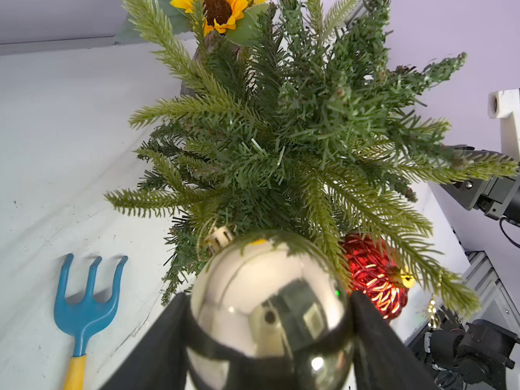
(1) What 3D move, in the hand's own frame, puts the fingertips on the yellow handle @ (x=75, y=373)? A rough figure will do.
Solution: Left 0.23m, then down 0.26m, then forward 0.11m
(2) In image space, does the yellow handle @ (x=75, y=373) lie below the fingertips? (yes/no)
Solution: Yes
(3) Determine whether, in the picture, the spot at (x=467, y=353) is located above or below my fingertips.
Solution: Below
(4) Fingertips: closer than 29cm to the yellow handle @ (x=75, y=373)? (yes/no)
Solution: No
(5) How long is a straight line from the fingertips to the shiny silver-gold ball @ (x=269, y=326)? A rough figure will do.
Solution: 0.03m
